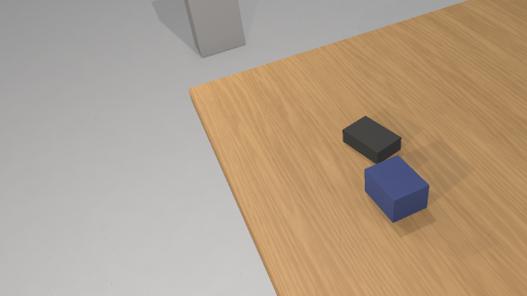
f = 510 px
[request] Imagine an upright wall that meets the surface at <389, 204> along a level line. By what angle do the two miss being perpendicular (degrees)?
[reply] 90
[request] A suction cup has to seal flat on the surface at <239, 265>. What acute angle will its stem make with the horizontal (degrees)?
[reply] 90
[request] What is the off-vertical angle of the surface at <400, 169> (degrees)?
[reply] 90
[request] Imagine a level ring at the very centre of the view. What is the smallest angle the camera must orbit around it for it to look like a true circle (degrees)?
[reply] 49
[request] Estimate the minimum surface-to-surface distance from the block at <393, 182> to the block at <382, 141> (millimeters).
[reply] 31
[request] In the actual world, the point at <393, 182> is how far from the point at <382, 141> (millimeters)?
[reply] 94
